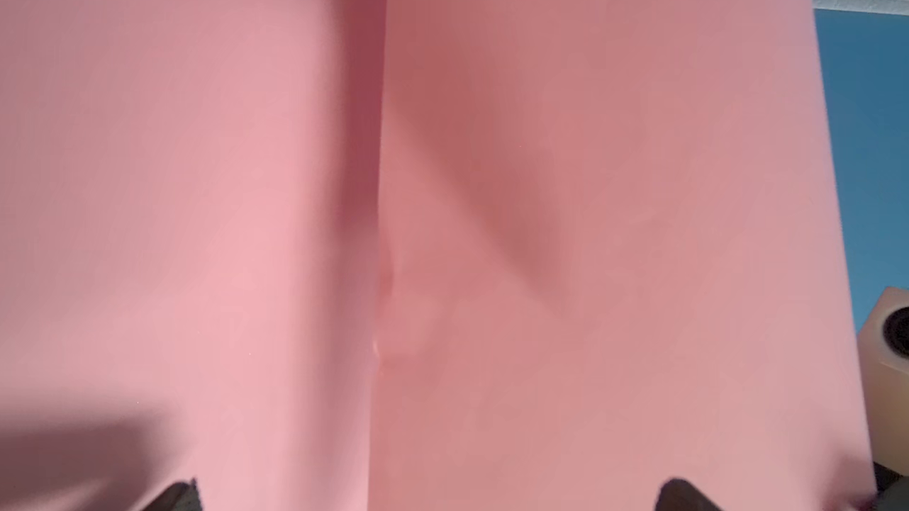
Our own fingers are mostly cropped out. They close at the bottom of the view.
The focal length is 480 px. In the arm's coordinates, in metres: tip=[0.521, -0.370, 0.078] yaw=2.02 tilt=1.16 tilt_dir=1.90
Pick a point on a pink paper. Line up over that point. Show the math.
Pink paper: pixel (76, 27)
Where the gripper would land: (222, 411)
Error right in the picture ≈ -0.003 m
Error up in the picture ≈ 0.081 m
Picture right, in the arm's axes = (cos(yaw), sin(yaw)) = (cos(2.02), sin(2.02)) = (-0.434, 0.901)
Picture up, in the arm's axes = (-sin(yaw), cos(yaw)) = (-0.901, -0.434)
Move = error right × picture right + error up × picture up = -0.003 × (-0.434, 0.901) + 0.081 × (-0.901, -0.434) = (-0.072, -0.038) m
Target = tip + move = (0.521, -0.370) + (-0.072, -0.038) = (0.449, -0.408) m
Length of the move = √((-0.072)² + (-0.038)²) = 0.081 m
Lined up already (within 0.02 m)? 0.081 ≥ 0.02, so no
